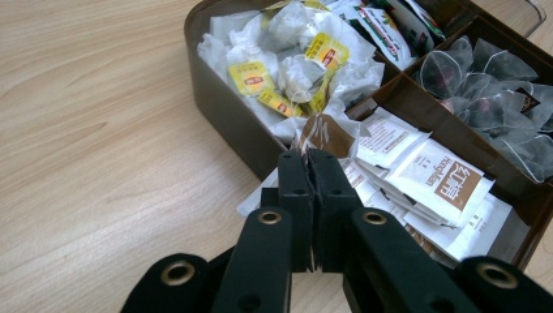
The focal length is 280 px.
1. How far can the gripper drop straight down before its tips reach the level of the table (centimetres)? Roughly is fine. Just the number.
10
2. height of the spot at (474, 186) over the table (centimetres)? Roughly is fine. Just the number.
4
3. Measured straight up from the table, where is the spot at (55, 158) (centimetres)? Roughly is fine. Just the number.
0
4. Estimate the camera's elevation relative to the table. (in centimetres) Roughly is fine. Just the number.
20
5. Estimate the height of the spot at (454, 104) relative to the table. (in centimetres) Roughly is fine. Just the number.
4
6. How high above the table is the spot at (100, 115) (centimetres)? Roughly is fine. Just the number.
0
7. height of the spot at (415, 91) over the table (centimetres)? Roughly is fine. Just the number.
5
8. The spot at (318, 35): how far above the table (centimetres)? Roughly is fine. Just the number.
5
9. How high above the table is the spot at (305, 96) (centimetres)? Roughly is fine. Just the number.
5
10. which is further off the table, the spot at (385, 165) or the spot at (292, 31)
spot at (292, 31)
